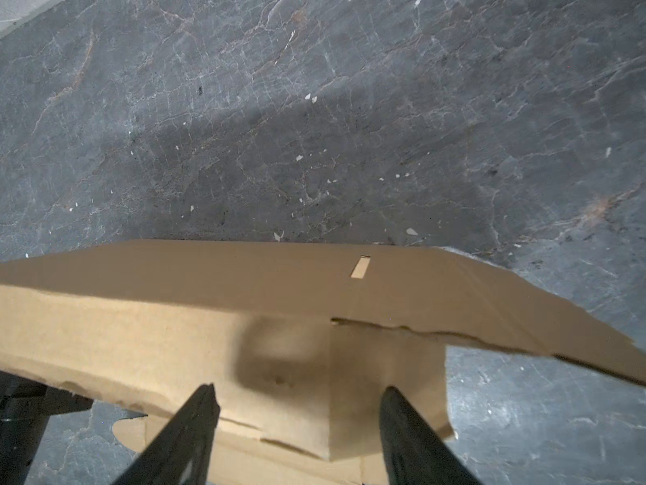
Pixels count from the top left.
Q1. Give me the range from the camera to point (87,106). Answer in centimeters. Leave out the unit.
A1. 33.8

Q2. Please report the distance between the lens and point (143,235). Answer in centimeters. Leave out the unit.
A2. 31.9

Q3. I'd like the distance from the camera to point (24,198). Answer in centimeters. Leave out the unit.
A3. 38.4

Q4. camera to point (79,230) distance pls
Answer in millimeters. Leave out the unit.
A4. 352

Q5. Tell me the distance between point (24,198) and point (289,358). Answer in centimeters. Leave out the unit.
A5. 55.1

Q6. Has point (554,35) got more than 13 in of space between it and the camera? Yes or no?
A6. no

